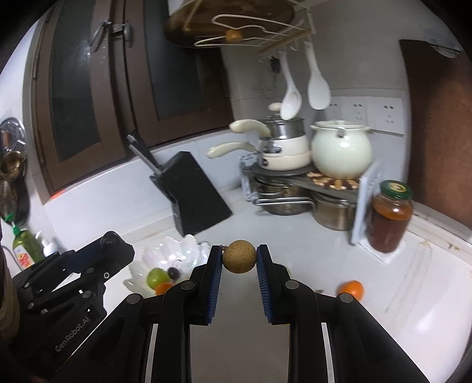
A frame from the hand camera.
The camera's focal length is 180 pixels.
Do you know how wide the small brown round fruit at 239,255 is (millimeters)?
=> Around 21 mm, I'd say.
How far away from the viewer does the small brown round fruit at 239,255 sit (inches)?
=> Its depth is about 4.2 in.
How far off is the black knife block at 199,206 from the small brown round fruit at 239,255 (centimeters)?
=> Around 40.6 cm.
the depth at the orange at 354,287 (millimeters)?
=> About 221 mm.
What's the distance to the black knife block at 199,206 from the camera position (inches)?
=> The black knife block at 199,206 sits about 19.6 in away.
